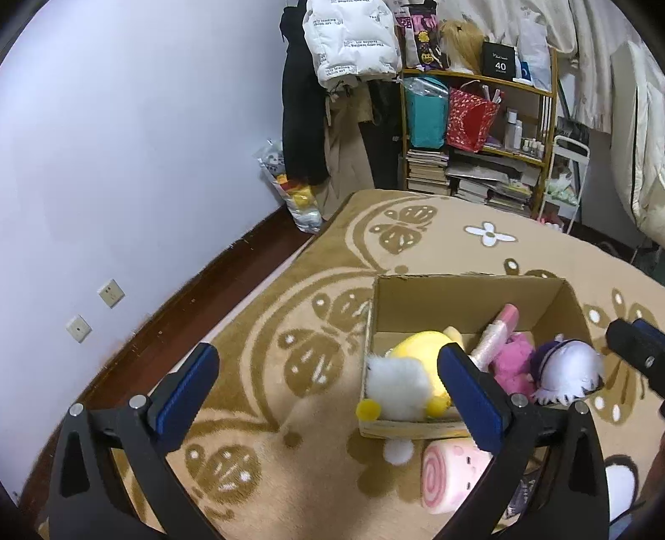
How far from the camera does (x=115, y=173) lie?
0.601 meters

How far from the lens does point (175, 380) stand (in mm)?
72

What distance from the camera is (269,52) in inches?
34.07

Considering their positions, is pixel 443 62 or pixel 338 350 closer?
pixel 338 350

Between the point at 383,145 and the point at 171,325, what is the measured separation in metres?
1.277

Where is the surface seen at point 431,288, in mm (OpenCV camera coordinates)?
(103, 19, 257)

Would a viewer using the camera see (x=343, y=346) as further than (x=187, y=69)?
No

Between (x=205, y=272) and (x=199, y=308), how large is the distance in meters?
0.166

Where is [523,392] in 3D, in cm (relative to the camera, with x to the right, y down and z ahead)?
(20.0, 12.8, 19.3)

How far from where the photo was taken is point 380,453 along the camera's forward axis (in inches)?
8.68

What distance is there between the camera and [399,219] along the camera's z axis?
21.65 inches

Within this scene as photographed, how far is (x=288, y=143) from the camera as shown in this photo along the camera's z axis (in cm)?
100.3

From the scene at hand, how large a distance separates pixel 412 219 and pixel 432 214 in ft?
0.153

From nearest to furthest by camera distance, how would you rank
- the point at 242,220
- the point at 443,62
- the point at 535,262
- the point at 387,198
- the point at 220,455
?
the point at 220,455, the point at 535,262, the point at 387,198, the point at 443,62, the point at 242,220

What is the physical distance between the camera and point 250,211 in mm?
1195

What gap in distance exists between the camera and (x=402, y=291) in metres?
0.267

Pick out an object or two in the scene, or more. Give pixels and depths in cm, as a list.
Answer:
- open cardboard box [467,282]: 24.3 cm
- pink roll-shaped plush [454,475]: 15.1 cm
- shelf [480,78]: 69.7 cm
- plastic bag [299,198]: 119.2 cm
- white fluffy toy [395,383]: 17.1 cm
- yellow plush [420,349]: 22.4 cm

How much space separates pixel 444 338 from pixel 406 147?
1.060 meters
